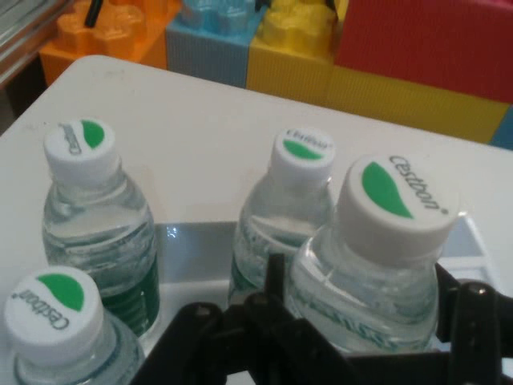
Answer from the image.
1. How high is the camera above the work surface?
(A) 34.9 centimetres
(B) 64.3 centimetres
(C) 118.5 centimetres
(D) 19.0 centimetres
A
